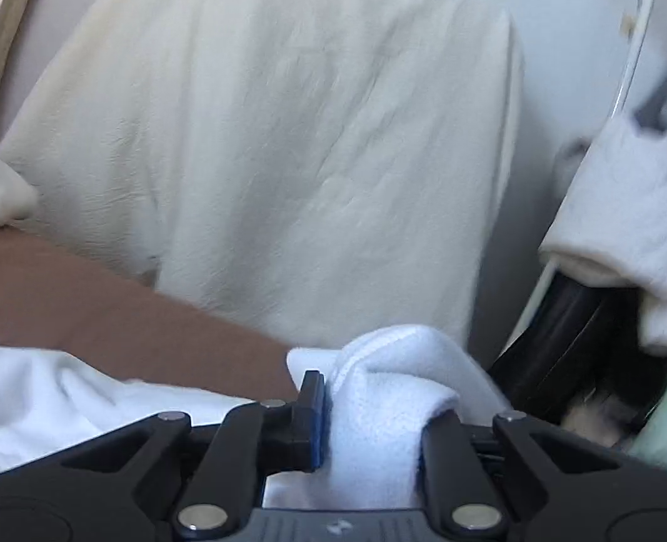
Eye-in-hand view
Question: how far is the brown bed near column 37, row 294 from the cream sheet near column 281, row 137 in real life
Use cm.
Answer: 37.4

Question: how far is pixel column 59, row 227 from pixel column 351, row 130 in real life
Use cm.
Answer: 47.1

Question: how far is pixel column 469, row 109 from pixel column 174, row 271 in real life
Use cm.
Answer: 48.6

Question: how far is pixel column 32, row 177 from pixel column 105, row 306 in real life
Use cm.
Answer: 39.7

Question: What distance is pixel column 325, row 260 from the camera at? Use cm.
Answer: 65.0

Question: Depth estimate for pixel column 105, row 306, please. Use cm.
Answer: 41.5

